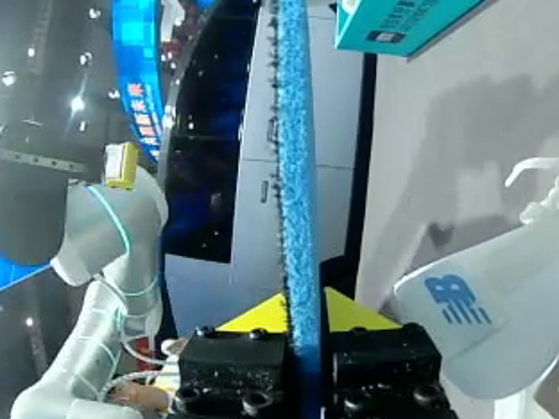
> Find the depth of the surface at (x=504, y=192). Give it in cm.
32.4 cm
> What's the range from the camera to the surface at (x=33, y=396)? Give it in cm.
39.1 cm
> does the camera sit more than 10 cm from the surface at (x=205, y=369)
no
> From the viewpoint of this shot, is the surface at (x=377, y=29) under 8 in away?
no
